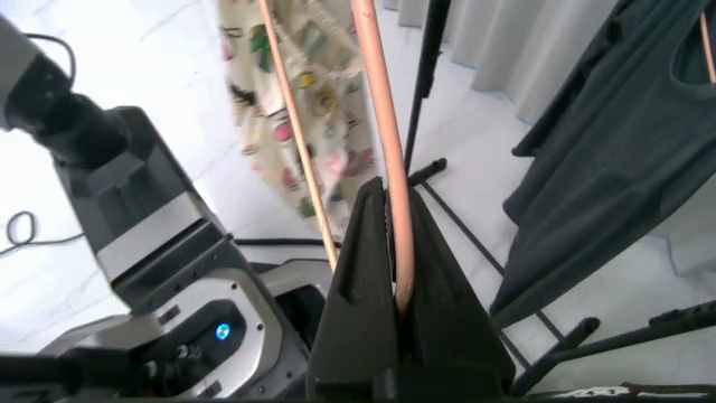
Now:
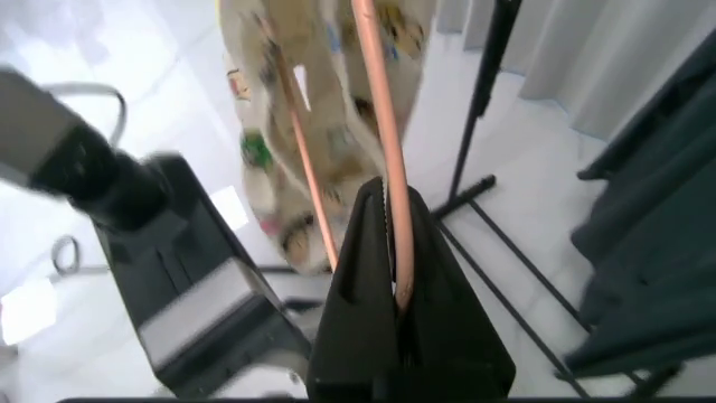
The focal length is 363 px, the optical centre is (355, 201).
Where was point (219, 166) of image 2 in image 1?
[183, 144]
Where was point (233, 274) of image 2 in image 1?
[184, 206]
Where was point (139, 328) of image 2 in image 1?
[96, 252]
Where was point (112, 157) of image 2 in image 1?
[74, 97]
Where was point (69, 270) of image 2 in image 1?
[24, 243]
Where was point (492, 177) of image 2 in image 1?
[444, 160]
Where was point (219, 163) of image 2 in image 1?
[183, 142]
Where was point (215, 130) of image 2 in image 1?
[179, 110]
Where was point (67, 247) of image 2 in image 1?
[23, 222]
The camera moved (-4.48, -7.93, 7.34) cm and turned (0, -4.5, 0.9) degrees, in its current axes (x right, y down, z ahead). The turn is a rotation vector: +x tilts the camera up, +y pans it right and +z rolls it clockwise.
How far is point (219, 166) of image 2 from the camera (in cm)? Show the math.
In image 1: (183, 144)
Lens distortion: small
Without the rotation = (183, 144) rotated by (0, 4.5, -0.9) degrees = (216, 148)
Shift in y = 148 - 166 = -18 px
Pixels from centre = 148 - 201 = -53 px
Depth = (focal length * move down - pixels from centre * move ahead) / shift = (363 * (-7.93) - (-53) * 7.34) / (-18) = (-2878.59 - (-389.02)) / (-18) = -2489.57 / (-18) = 138.3 cm
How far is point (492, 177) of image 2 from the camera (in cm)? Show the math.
In image 1: (444, 160)
Lens distortion: small
Without the rotation = (444, 160) rotated by (0, 4.5, -0.9) degrees = (474, 157)
Shift in y = 157 - 177 = -20 px
Pixels from centre = 157 - 201 = -44 px
Depth = (focal length * move down - pixels from centre * move ahead) / shift = (363 * (-7.93) - (-44) * 7.34) / (-20) = (-2878.59 - (-322.96)) / (-20) = -2555.63 / (-20) = 127.8 cm
